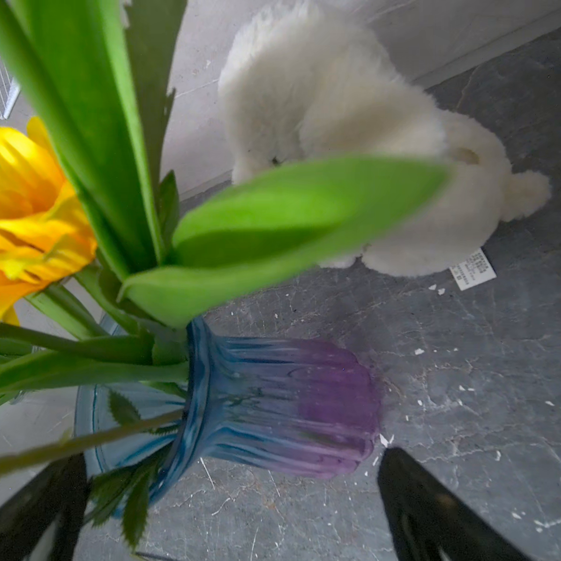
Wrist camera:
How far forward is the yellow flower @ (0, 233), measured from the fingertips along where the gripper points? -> The yellow flower is 0.4 in ahead.
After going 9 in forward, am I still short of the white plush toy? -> No.
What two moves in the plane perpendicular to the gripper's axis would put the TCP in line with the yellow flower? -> That's 2.3 in left and 2.5 in up.
